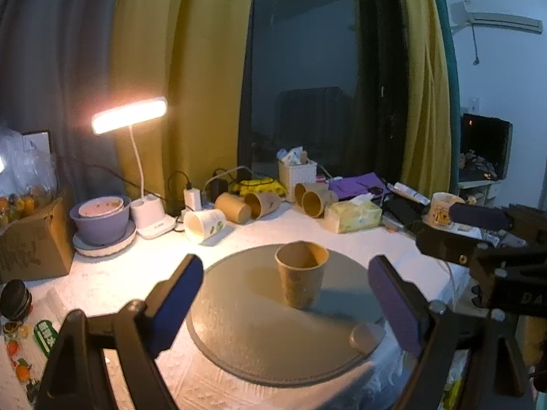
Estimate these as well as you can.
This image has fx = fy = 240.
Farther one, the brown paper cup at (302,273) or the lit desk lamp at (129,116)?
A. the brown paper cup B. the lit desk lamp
B

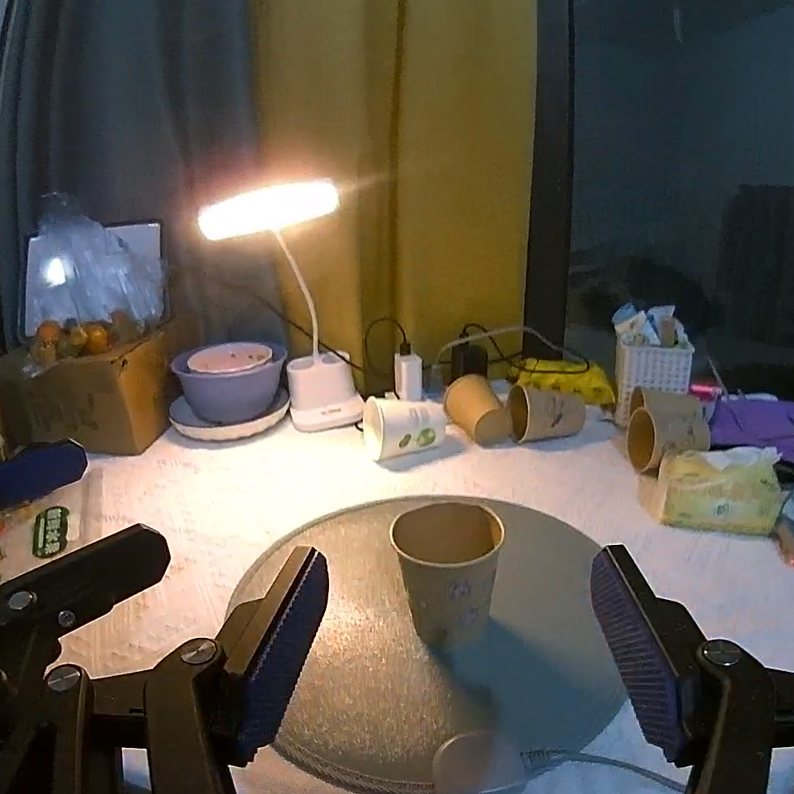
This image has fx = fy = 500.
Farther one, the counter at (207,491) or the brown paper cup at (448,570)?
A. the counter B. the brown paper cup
A

